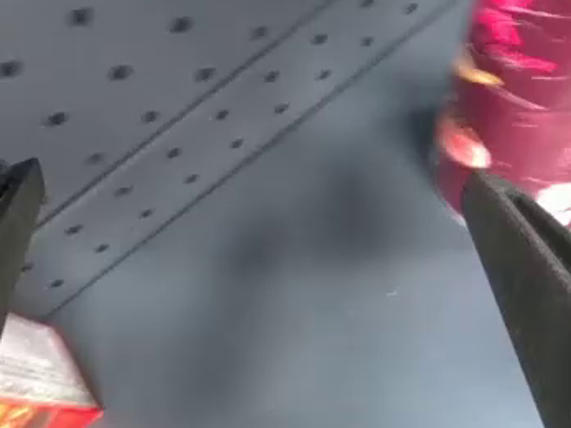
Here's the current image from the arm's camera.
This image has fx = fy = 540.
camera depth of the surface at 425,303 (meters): 0.215
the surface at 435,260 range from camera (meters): 0.221
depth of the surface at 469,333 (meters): 0.209
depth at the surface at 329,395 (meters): 0.206
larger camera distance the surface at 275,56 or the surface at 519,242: surface at 275,56
